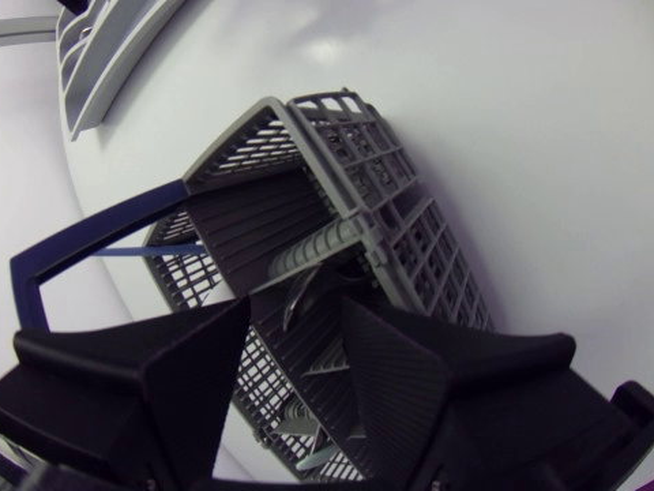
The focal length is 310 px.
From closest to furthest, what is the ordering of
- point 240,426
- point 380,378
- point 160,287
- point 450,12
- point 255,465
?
point 380,378 < point 450,12 < point 160,287 < point 240,426 < point 255,465

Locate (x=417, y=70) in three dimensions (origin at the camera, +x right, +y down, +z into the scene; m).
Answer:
(0.061, -0.110, 0.170)

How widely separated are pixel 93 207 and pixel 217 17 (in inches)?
19.21

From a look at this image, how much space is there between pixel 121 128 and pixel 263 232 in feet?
1.174

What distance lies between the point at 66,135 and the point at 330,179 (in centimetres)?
75.9

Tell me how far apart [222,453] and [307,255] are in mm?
676

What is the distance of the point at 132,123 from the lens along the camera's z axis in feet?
1.090

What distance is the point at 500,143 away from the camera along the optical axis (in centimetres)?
16.3

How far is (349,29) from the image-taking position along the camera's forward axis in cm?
17.8

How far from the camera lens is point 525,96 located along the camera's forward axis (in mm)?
144

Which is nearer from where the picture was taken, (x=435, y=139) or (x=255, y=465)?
(x=435, y=139)

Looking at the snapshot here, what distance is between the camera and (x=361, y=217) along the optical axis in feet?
0.325

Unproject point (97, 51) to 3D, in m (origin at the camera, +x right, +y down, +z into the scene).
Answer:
(-0.319, -0.272, 0.280)

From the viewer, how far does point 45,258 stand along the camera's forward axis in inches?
3.02

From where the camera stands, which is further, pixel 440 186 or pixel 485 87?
pixel 440 186

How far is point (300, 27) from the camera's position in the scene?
0.630 feet

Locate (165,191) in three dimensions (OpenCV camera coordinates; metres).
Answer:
(-0.074, -0.024, 0.126)

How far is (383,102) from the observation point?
0.621 feet

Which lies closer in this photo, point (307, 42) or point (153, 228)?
point (153, 228)

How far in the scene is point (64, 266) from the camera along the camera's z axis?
0.085 m

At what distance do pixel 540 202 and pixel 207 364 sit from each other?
199 millimetres

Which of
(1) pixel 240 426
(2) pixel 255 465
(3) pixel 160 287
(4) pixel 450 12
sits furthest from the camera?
(2) pixel 255 465

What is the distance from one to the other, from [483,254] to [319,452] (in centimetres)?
16.1
